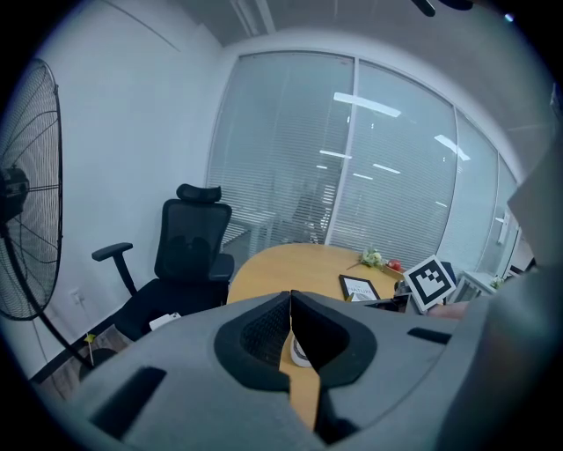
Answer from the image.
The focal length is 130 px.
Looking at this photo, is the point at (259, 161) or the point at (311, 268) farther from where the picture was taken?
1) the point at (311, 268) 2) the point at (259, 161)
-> 2)
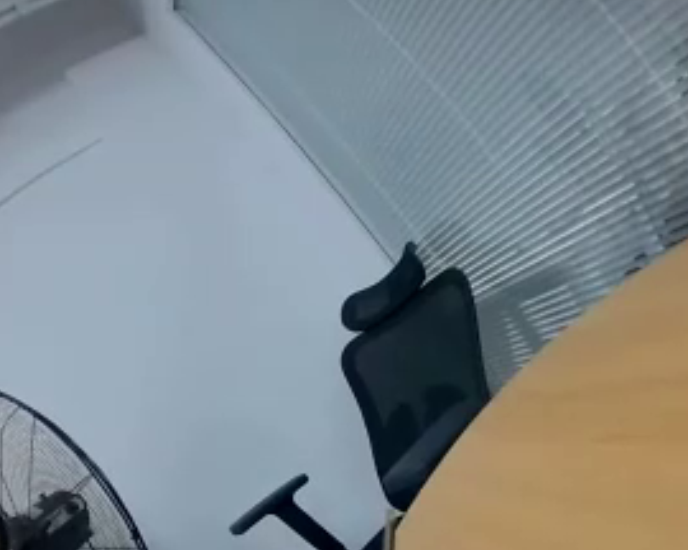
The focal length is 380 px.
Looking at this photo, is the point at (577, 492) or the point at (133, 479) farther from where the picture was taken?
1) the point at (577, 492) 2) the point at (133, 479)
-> 2)
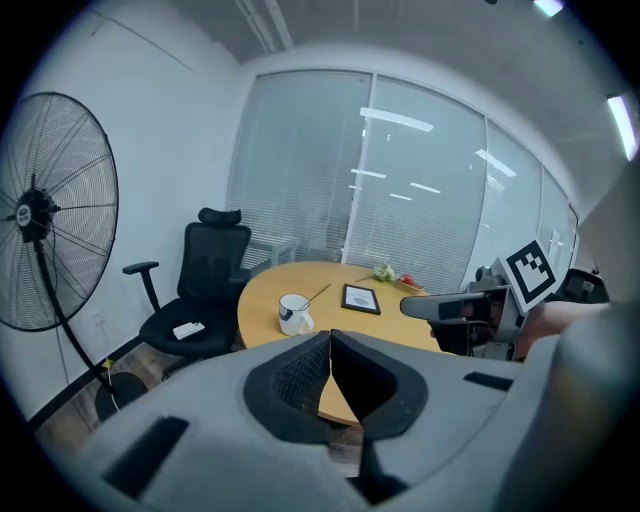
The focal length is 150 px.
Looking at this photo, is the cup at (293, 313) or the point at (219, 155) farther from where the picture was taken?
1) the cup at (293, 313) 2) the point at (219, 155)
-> 2)
